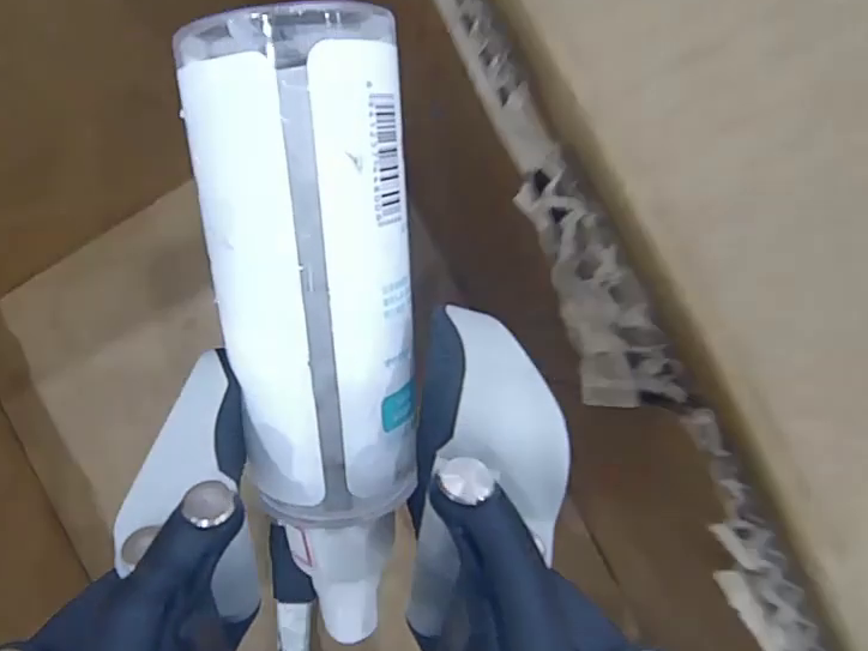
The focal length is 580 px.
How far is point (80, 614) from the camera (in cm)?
7.7
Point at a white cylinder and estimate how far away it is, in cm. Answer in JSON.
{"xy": [290, 94], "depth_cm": 8.5}
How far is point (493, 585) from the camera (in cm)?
7.3
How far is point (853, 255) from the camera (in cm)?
8.9
